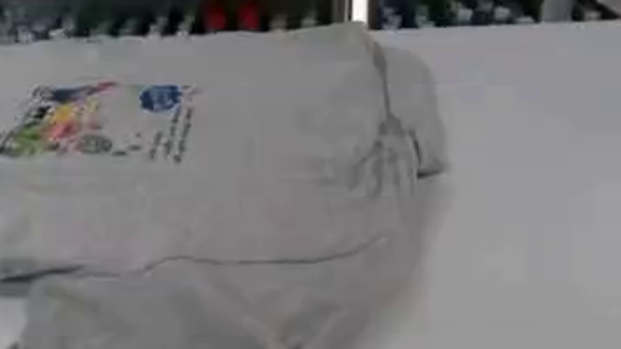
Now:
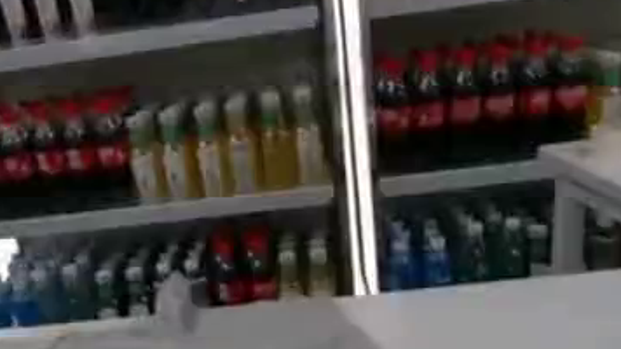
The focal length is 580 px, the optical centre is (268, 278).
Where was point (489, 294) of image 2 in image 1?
[475, 35]
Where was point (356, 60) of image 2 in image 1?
out of view
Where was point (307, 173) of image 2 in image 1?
out of view
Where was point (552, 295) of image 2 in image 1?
[528, 37]
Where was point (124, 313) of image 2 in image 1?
hidden
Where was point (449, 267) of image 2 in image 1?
hidden
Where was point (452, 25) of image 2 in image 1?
out of view
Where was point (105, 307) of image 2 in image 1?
hidden
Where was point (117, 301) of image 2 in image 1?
hidden
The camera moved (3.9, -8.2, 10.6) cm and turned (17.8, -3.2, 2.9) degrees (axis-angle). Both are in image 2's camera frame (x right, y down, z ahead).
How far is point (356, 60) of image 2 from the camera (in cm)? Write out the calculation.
In image 1: out of view, so can't triangulate
Depth ≈ 104.3 cm
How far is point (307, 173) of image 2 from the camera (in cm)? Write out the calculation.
In image 1: out of view, so can't triangulate
Depth ≈ 124.1 cm
